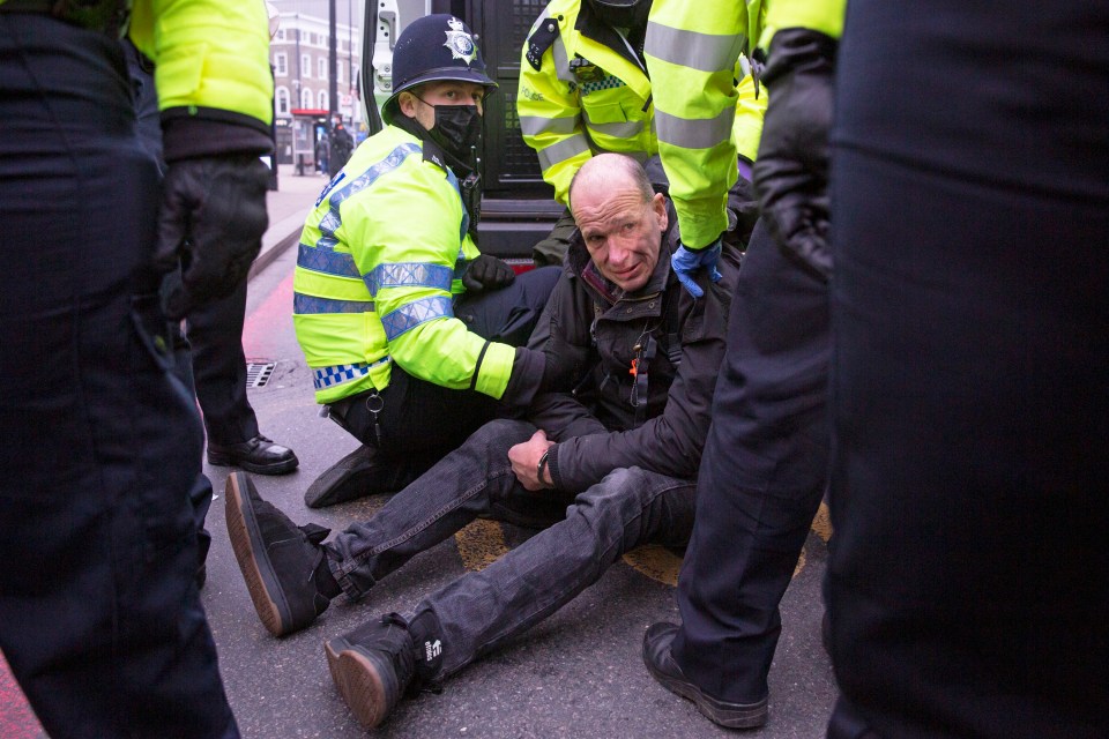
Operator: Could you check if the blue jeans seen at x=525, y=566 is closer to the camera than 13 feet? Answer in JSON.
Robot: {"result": true}
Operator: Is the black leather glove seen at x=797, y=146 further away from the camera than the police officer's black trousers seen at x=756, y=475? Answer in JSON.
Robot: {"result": false}
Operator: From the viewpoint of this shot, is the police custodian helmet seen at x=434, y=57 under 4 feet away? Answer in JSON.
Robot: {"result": false}
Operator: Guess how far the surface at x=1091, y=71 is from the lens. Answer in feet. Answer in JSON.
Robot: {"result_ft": 3.6}
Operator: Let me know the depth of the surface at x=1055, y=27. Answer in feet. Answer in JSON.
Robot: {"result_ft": 3.6}
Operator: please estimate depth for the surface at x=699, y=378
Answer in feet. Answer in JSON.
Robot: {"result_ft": 7.3}
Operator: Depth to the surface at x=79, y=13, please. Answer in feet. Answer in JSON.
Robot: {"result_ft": 4.6}
